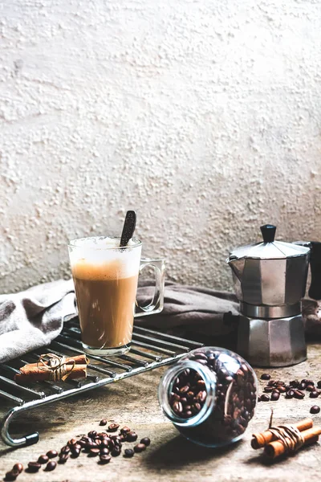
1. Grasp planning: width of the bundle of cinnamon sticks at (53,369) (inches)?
1.1 inches.
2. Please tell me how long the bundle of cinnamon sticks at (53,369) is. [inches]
3.0 inches.
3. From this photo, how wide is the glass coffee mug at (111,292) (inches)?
3.8 inches.
